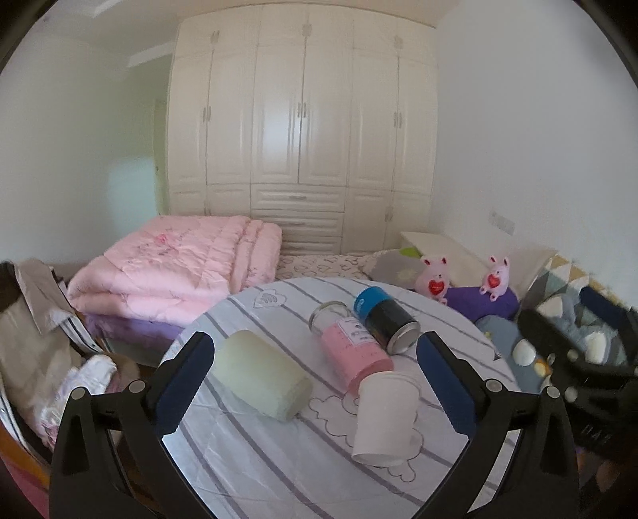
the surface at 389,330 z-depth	34.3cm
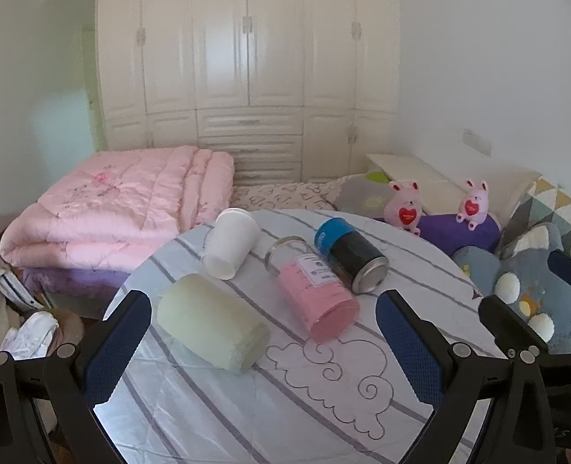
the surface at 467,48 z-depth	103.6cm
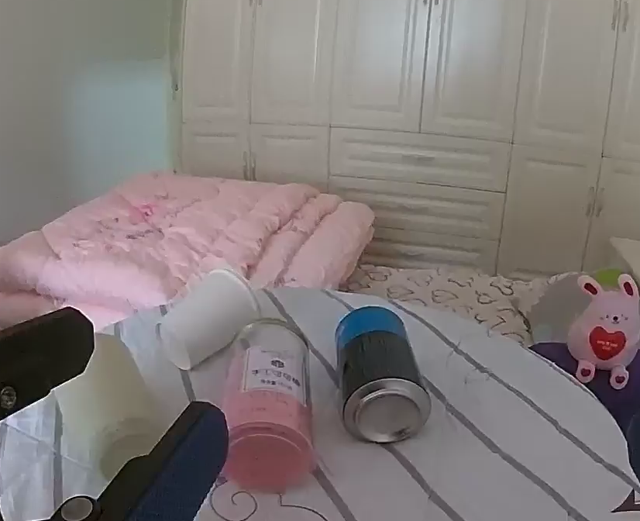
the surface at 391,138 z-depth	205.4cm
